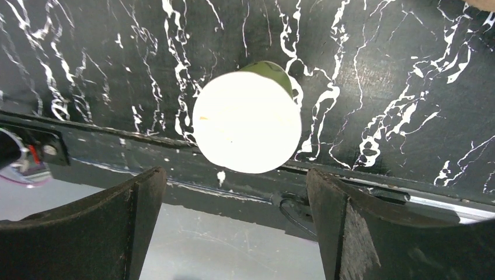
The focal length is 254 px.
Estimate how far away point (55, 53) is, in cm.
33.7
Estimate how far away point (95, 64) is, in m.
0.333
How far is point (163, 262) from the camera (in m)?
0.553
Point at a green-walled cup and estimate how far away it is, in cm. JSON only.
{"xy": [247, 122], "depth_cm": 19.3}
